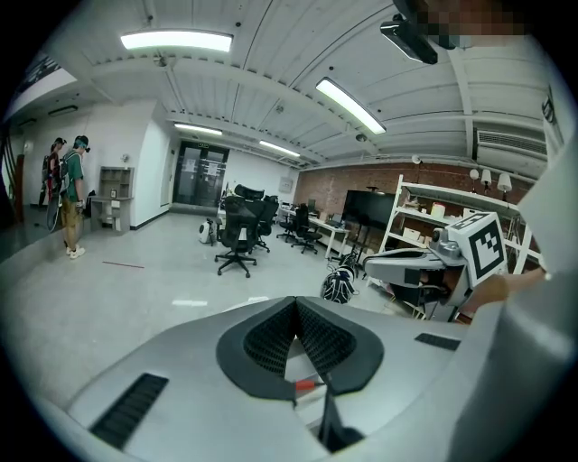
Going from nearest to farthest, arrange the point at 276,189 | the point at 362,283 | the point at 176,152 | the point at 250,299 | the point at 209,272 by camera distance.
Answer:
the point at 250,299
the point at 209,272
the point at 362,283
the point at 176,152
the point at 276,189

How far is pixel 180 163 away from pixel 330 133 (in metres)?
4.871

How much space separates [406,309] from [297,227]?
8.753ft

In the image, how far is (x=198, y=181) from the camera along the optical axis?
13.778ft

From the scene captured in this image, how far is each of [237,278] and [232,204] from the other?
3.129 feet

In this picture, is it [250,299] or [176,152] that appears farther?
[176,152]

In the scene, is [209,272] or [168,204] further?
[168,204]

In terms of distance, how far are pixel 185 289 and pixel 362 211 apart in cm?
313.0

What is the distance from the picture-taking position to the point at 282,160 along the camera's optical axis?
488.6 cm

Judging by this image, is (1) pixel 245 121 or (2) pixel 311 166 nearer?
(1) pixel 245 121

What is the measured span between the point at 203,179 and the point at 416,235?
600.7cm

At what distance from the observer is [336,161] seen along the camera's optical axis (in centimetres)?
382.4

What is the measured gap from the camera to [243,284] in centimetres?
158.4

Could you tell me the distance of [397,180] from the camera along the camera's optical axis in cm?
234.8

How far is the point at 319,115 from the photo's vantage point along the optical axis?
74.13 inches

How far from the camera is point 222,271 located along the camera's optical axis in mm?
1729

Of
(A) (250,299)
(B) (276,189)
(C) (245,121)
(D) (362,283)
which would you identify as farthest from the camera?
(B) (276,189)

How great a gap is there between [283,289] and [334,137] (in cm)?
327.5

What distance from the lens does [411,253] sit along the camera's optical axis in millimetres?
167

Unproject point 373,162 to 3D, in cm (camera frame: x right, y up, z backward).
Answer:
(194.0, 164.0, -277.3)

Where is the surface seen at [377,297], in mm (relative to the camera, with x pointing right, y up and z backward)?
(1329, -1031, -1813)

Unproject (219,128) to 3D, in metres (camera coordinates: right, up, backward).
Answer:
(-1.790, 2.569, -2.691)

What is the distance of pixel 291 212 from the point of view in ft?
15.083
